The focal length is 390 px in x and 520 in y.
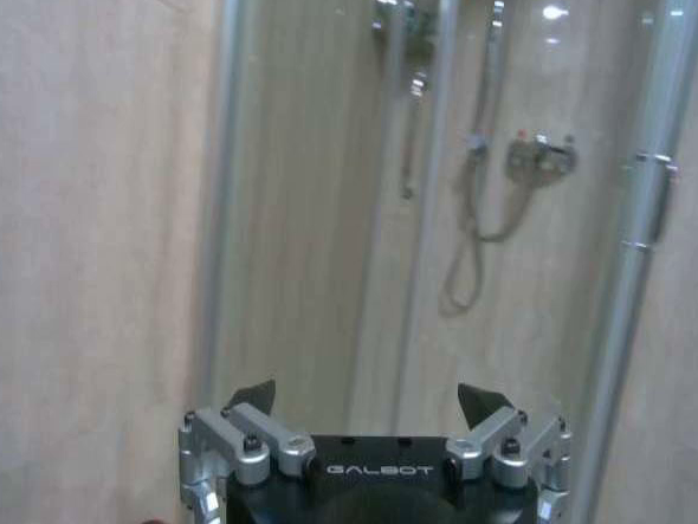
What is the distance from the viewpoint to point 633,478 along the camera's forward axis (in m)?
1.234

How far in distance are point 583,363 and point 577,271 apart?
0.231 meters

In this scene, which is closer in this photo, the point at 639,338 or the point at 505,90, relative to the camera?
the point at 639,338

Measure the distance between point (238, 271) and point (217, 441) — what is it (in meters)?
0.827

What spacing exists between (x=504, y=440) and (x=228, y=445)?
10.3cm

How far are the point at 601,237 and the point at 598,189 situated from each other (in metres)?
0.118

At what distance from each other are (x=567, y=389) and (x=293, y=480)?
142.1 cm

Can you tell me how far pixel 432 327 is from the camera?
1522 millimetres

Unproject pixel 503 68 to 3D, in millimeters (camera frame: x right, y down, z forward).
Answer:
(551, -519, 1387)

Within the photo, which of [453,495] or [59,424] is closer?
[453,495]

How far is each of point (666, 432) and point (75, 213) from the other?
1614 mm

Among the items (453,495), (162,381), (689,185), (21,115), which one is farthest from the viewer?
(689,185)

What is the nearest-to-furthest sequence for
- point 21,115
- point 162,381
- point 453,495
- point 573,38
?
point 453,495, point 21,115, point 162,381, point 573,38

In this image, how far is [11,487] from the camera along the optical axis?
26.12 inches

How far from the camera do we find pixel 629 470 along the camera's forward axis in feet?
4.058

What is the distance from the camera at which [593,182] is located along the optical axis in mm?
1271

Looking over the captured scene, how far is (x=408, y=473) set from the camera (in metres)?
0.140

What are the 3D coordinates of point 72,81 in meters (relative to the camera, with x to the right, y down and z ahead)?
(-0.463, -0.228, 0.651)

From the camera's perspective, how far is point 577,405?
129.5 centimetres

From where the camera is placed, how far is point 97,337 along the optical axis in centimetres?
74.5

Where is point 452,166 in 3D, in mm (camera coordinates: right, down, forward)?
(392, -272, 1471)

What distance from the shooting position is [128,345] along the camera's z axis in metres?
0.800

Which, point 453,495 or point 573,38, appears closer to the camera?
point 453,495
